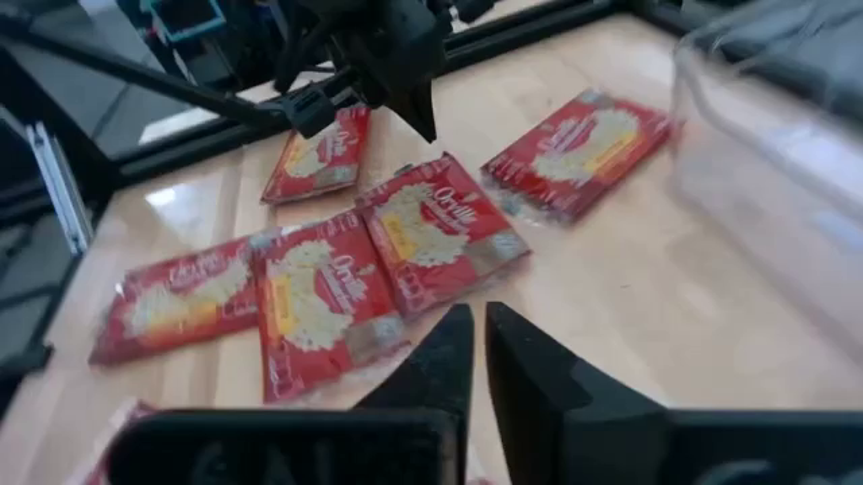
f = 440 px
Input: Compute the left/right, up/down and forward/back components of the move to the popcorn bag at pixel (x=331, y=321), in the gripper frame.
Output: left: 8.5cm, down: 10.8cm, forward: 18.1cm
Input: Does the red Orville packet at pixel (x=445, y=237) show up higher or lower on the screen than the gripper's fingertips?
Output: higher
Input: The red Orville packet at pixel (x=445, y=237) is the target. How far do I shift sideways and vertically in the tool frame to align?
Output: left: 0.1cm, down: 6.1cm
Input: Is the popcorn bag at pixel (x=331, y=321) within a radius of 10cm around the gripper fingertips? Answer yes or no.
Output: no
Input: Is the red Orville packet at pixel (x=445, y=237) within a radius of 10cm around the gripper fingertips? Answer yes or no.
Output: no
